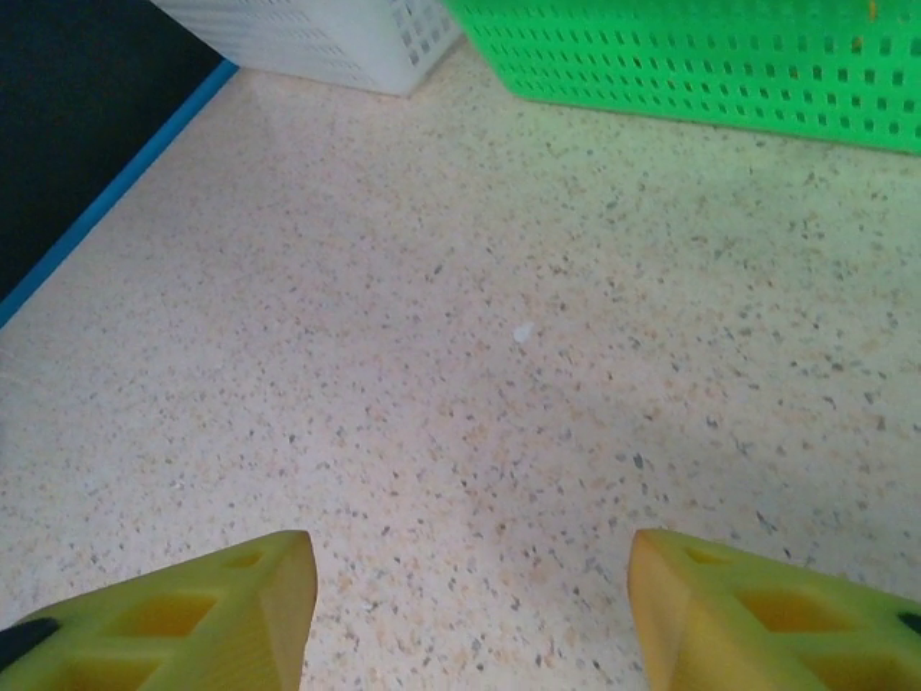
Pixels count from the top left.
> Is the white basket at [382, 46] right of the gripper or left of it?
Left.
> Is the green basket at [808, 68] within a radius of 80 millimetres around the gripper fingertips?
Nope.
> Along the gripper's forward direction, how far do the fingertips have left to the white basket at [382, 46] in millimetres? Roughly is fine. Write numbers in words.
Three hundred six millimetres.
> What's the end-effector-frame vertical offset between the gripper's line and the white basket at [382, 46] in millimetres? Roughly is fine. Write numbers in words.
Up by eighty-seven millimetres.
